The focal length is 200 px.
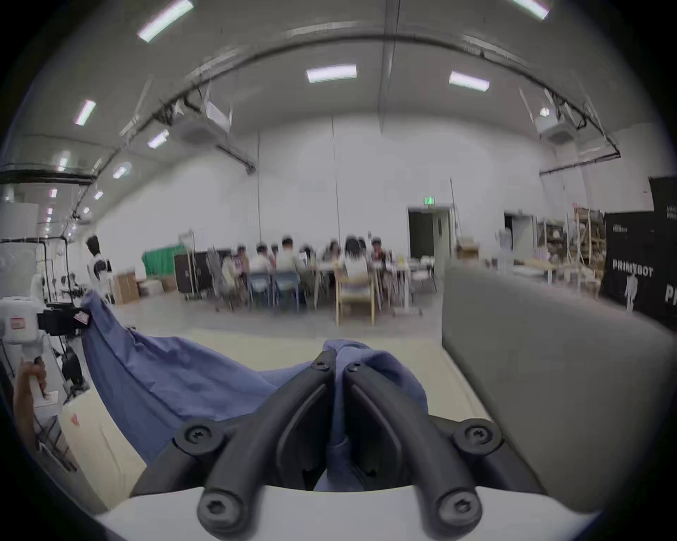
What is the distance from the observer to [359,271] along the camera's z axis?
2819 millimetres

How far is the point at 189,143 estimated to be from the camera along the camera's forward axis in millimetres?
2617

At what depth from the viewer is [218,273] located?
139.63 inches

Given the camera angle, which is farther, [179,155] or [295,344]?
[179,155]

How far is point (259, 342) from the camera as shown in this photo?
4.338 ft

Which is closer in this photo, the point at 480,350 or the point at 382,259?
the point at 480,350

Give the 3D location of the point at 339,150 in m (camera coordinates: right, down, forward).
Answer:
(0.047, -3.782, 5.594)

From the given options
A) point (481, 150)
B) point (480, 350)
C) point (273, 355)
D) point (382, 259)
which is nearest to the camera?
point (480, 350)

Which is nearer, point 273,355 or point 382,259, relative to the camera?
point 273,355

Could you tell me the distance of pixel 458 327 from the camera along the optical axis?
0.897 metres

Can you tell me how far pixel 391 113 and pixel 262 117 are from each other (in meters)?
4.232

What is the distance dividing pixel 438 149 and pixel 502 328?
6825 millimetres

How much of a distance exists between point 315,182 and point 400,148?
2.940 meters

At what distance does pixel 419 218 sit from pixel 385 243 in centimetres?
161.6

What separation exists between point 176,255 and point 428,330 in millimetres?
6072

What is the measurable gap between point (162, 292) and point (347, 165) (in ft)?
25.960

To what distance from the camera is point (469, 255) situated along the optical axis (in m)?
5.038

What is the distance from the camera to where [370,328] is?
2673 millimetres

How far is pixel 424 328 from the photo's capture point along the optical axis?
247.9 centimetres

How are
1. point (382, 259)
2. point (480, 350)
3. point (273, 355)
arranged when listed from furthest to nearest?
point (382, 259)
point (273, 355)
point (480, 350)

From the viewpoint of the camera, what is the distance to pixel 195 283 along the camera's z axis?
4.578 metres

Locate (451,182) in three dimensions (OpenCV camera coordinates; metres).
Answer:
(3.614, -2.822, 5.368)

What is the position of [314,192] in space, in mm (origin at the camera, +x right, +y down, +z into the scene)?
(-734, -2405, 5863)
